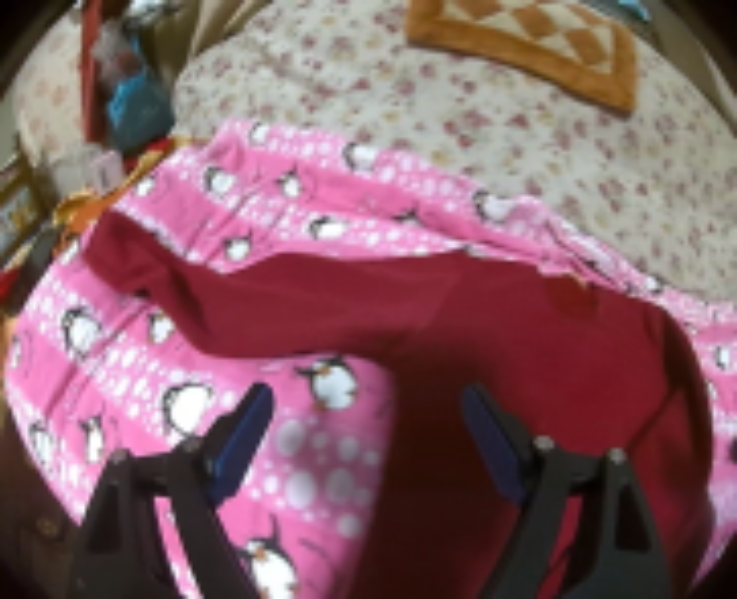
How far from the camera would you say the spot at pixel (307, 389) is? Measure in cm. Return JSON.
{"answer_cm": 19.0}
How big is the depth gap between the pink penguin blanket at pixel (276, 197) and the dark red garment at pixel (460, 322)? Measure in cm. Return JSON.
{"answer_cm": 15.3}
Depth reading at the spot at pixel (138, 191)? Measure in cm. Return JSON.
{"answer_cm": 26.3}
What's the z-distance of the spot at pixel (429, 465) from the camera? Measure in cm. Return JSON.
{"answer_cm": 14.9}
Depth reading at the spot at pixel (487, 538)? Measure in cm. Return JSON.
{"answer_cm": 11.5}
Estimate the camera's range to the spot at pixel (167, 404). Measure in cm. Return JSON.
{"answer_cm": 16.8}
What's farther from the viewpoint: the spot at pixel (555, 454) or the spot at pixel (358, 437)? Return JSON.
{"answer": "spot at pixel (358, 437)"}
